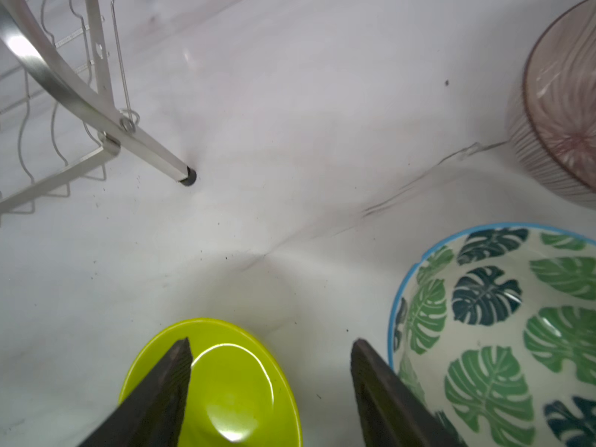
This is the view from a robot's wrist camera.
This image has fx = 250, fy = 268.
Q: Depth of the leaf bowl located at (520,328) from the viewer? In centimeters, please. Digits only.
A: 16.9
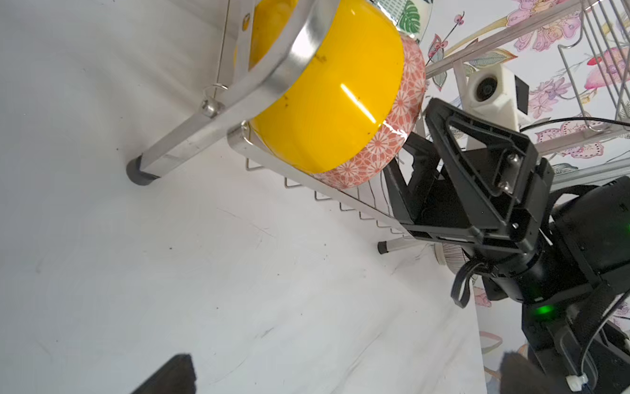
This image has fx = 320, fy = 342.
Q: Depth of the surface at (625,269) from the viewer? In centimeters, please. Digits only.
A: 21.1
